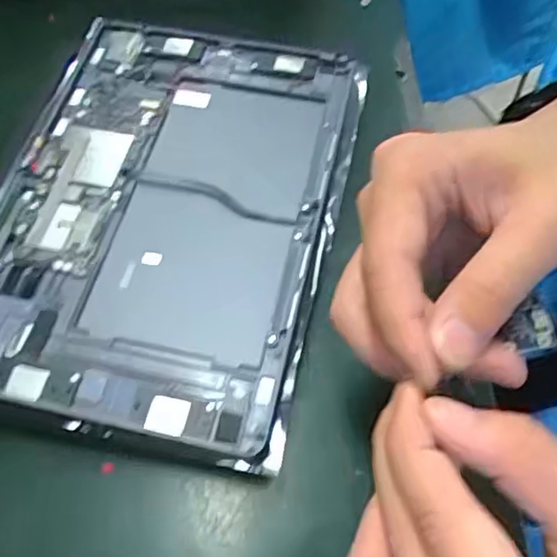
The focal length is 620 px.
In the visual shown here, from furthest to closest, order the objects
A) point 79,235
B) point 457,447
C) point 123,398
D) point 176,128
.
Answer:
point 176,128
point 79,235
point 123,398
point 457,447

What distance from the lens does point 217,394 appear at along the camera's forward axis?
277 millimetres

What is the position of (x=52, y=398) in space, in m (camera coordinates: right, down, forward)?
(-0.101, 0.054, 0.271)

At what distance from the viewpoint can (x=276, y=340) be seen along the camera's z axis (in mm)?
291

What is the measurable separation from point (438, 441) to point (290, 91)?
25.6cm

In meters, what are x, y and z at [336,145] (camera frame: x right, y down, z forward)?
(0.032, -0.074, 0.351)

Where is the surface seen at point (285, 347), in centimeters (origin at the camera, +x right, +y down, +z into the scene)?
(0.3, 3.3, 29.0)

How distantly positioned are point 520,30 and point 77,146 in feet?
2.080

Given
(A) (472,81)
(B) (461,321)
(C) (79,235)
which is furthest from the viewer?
(A) (472,81)

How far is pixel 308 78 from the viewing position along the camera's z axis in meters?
0.379

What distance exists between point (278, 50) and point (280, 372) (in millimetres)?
210

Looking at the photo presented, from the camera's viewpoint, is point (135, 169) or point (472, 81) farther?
point (472, 81)

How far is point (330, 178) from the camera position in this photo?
1.118ft

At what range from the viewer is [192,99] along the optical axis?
1.222 feet

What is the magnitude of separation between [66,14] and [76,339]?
11.47 inches

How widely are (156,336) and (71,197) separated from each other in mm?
97

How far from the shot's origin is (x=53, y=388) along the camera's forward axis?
0.275 meters

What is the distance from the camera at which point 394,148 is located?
223 millimetres

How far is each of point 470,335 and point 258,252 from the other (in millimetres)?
146

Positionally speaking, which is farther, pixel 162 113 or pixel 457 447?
pixel 162 113

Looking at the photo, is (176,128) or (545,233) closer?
(545,233)

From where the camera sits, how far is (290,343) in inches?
11.48

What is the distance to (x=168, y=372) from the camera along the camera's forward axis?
0.283m
